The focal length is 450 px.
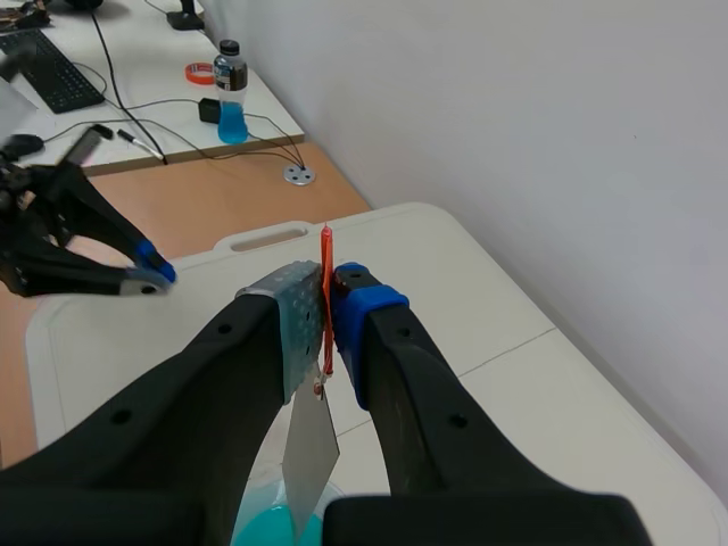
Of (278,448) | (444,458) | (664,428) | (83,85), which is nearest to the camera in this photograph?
(444,458)

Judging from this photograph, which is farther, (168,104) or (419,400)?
(168,104)

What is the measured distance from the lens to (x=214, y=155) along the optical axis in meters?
1.03

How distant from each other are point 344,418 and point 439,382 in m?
0.40

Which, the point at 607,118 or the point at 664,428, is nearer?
the point at 607,118

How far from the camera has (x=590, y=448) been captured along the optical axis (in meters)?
0.48

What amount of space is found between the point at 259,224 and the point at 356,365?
2.740ft

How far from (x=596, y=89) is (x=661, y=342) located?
32.1 centimetres

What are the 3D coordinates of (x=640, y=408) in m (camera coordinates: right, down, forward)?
(0.368, 0.188, 0.599)

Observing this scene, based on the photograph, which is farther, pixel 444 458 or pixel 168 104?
pixel 168 104

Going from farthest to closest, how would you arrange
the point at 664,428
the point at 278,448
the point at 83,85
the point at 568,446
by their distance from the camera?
the point at 83,85
the point at 664,428
the point at 568,446
the point at 278,448

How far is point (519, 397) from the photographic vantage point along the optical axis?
0.51 metres

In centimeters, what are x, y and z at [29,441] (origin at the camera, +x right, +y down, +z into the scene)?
(-44.8, 22.5, 57.5)

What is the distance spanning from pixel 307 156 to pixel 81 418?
81.3 cm

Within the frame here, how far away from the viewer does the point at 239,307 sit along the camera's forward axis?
0.318ft

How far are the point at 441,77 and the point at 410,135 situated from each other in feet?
0.44

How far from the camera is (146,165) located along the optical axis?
0.96m

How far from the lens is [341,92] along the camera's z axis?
38.38 inches

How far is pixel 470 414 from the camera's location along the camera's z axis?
6.6 centimetres

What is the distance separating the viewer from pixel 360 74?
35.31 inches

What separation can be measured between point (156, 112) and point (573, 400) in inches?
42.71

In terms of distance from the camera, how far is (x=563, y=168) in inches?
23.23

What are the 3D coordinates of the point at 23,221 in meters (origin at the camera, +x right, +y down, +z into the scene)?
(-0.209, -0.030, 0.264)
